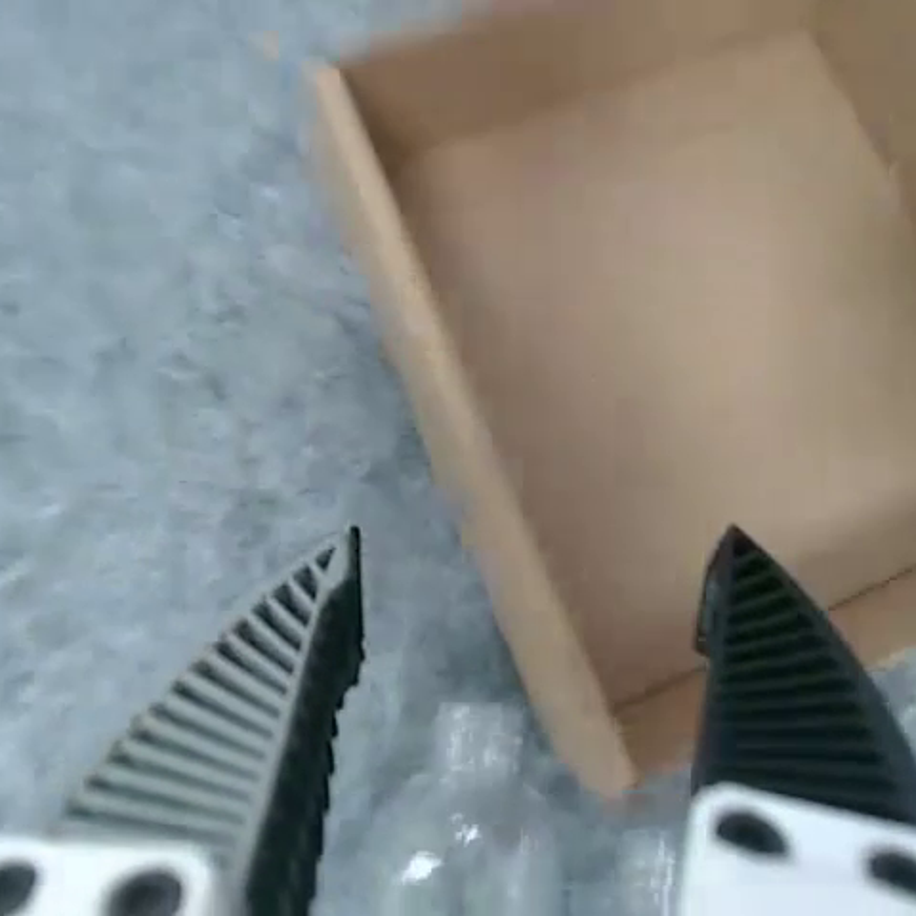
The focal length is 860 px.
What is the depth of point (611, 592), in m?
0.246
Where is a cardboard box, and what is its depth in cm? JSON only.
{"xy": [718, 262], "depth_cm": 28.0}
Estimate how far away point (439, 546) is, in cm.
23.0
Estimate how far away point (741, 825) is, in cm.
7.7
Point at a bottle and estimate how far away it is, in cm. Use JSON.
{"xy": [464, 840], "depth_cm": 20.9}
